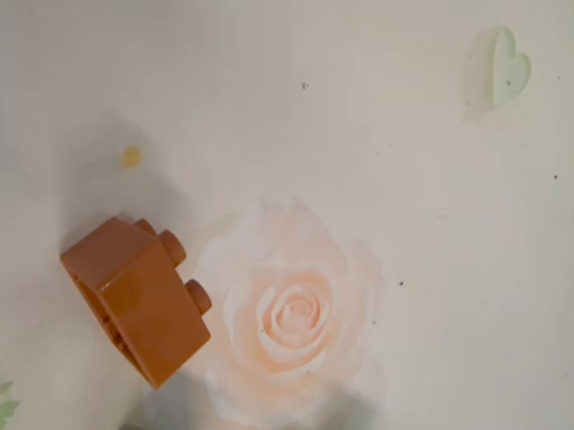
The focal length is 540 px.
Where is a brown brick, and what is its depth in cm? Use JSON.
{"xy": [138, 303], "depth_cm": 14.1}
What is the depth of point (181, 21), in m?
0.171
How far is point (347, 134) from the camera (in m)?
0.213
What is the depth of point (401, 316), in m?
0.240
